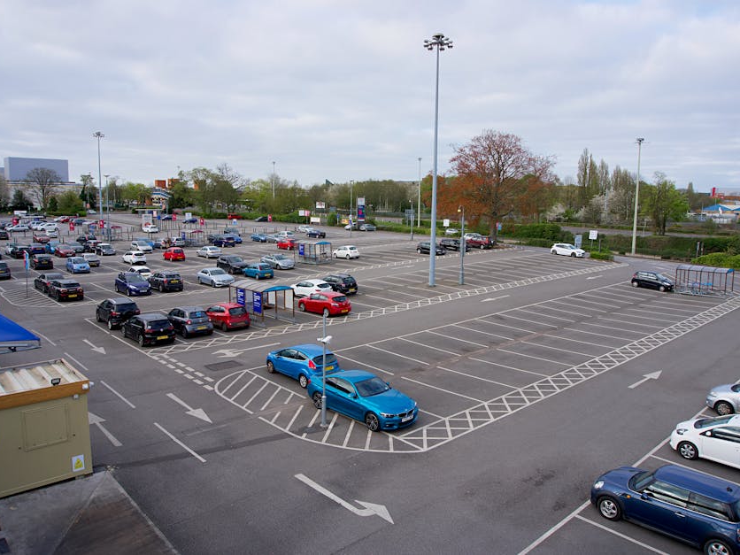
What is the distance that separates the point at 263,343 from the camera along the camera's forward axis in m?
23.9

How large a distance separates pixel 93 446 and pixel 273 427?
4553 mm

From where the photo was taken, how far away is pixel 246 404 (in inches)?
656

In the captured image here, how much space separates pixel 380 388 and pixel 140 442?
21.8 feet

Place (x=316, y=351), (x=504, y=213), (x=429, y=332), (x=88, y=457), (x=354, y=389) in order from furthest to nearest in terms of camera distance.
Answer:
1. (x=504, y=213)
2. (x=429, y=332)
3. (x=316, y=351)
4. (x=354, y=389)
5. (x=88, y=457)

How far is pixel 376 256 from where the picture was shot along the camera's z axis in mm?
55277

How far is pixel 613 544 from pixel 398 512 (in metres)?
4.07

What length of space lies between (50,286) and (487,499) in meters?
32.6

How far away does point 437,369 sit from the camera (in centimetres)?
2029

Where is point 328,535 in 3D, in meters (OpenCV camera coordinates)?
(-0.76, 4.81, 9.91)

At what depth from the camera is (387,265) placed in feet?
159

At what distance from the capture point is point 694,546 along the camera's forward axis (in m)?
9.64

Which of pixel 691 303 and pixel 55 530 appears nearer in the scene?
pixel 55 530

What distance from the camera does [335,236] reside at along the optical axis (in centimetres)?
7809

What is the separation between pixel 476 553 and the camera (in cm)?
940

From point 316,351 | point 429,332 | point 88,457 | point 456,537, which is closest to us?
point 456,537

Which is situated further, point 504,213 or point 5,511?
point 504,213

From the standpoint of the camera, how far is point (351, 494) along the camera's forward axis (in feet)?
37.4

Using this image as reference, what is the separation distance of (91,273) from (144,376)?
28656mm

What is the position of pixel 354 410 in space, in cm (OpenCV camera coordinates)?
(-44, 382, 1527)

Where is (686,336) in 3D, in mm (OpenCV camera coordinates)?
(15462, 2901, 25687)

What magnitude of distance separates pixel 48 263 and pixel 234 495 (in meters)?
40.2

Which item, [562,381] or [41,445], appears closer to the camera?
[41,445]
